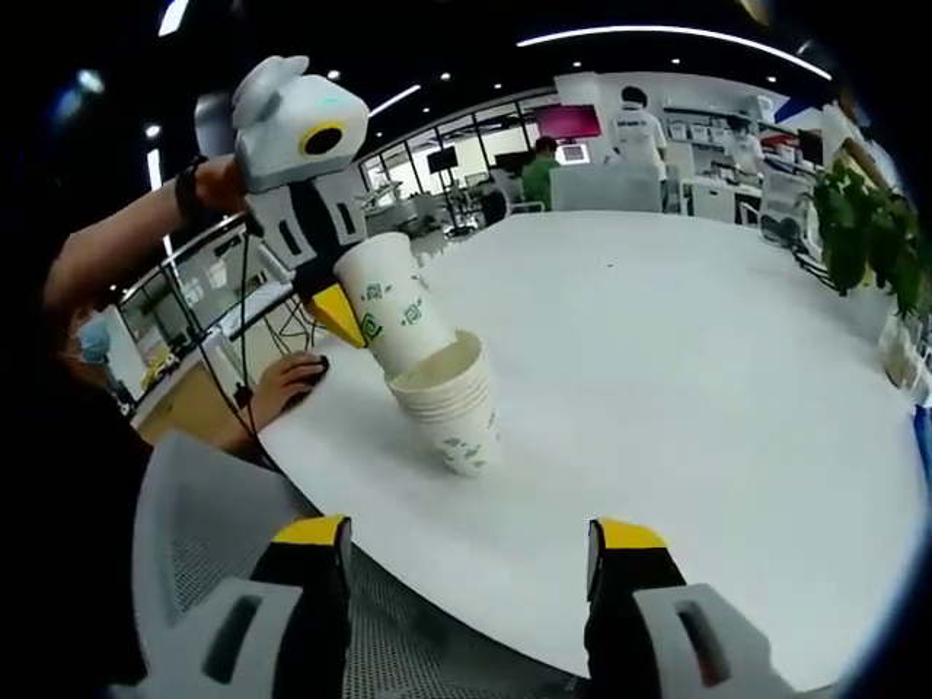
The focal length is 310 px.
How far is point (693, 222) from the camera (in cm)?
69.9
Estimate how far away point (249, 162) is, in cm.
11.3
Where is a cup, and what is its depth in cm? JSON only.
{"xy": [402, 326], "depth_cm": 19.4}
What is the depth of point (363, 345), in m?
0.203
